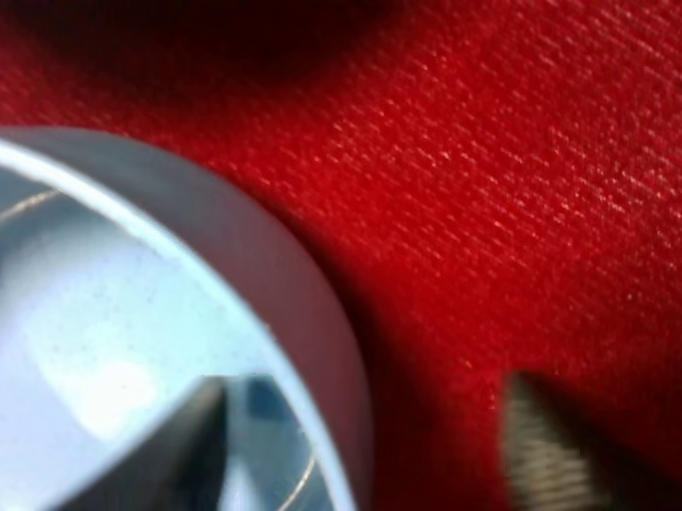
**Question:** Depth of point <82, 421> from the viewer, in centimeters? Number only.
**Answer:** 13.8

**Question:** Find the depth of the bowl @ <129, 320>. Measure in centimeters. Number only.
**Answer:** 13.0

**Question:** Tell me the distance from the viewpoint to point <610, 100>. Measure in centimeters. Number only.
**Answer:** 10.9

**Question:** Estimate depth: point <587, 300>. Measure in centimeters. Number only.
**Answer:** 11.8

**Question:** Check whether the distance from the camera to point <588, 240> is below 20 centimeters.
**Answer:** yes

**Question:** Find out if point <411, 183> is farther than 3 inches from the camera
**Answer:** yes

